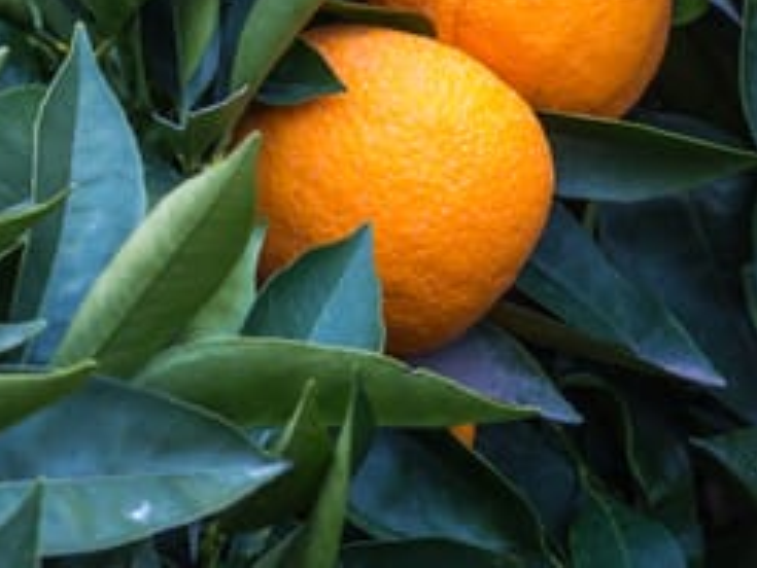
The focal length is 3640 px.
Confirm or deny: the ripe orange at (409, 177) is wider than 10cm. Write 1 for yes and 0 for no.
0
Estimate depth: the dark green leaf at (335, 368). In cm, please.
80.2cm
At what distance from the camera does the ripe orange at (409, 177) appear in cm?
87.0cm
